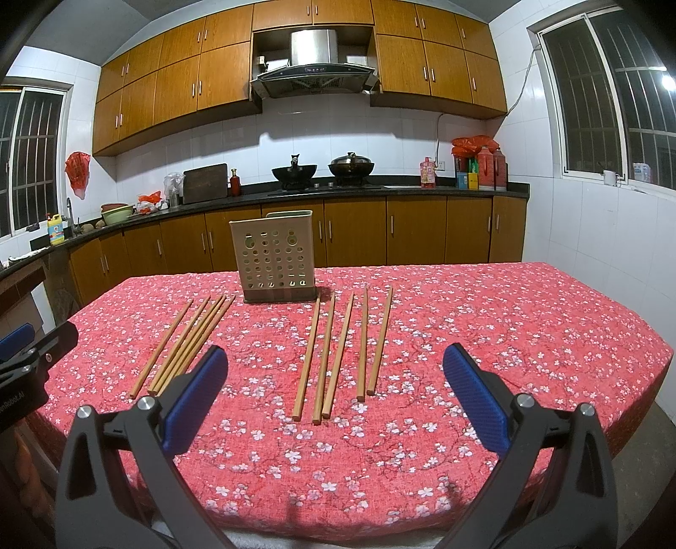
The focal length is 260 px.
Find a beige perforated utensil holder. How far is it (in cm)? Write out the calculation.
Location: (274, 257)
Endpoints: (236, 260), (314, 255)
Size in pixels = √((314 - 236)² + (260 - 255)²) = 78 px
Physical size ≈ 13.1 cm
Depth = focal length · physical size / size in pixels = 260 · 13.1 / 78 = 43.7 cm
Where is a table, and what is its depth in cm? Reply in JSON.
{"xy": [528, 321], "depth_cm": 31.9}
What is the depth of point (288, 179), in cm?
165.6
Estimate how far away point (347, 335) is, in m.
0.336
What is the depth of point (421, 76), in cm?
141.7
